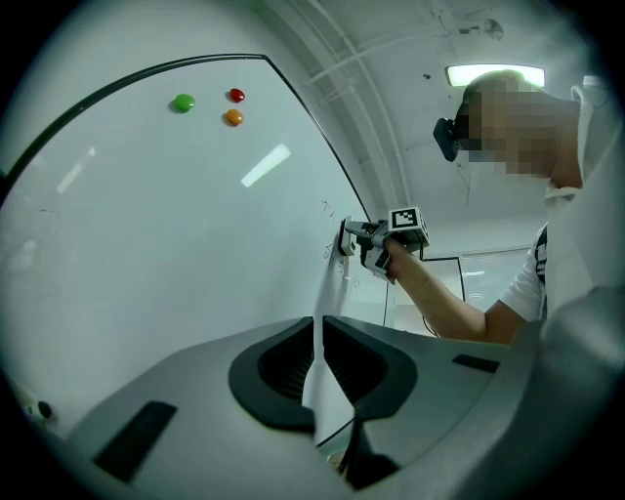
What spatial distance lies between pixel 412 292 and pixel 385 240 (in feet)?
0.385

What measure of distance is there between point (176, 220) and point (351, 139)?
2.350 meters

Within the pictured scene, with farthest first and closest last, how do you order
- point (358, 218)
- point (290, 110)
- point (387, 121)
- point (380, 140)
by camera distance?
point (380, 140)
point (387, 121)
point (358, 218)
point (290, 110)

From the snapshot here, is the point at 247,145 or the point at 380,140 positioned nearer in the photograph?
the point at 247,145

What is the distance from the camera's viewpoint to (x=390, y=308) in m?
0.959

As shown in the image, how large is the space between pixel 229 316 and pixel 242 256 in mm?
79

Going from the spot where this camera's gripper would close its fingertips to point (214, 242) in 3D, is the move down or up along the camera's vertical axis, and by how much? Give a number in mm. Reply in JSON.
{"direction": "up", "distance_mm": 58}

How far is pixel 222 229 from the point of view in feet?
0.540

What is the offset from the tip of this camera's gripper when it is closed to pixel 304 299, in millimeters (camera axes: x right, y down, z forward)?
(-25, 44, 155)

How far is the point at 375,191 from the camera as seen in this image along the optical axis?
241.7cm

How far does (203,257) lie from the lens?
0.144m

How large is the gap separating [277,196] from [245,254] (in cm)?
11.5

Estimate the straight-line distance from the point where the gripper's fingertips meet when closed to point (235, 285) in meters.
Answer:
0.122

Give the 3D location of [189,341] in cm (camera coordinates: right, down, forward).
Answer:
(-13.3, 10.2, 11.5)

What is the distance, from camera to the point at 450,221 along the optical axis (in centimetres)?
197.2

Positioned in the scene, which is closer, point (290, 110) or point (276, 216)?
point (276, 216)

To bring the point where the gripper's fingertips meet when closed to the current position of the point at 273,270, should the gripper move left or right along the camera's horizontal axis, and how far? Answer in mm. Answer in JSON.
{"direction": "left", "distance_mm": 69}

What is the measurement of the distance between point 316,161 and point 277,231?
24.5cm

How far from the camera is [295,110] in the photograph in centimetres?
30.6

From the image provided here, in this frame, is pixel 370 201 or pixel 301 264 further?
pixel 370 201

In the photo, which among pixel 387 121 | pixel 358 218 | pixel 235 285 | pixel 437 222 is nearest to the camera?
pixel 235 285

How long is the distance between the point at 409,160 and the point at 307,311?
2.541m

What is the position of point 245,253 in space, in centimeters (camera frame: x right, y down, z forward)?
(-9.1, 0.9, 18.7)

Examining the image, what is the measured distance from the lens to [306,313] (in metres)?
0.264

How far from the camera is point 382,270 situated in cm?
27.9

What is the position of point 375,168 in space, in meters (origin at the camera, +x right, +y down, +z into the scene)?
(0.916, -1.161, 1.938)

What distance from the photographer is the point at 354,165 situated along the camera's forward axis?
6.077 ft
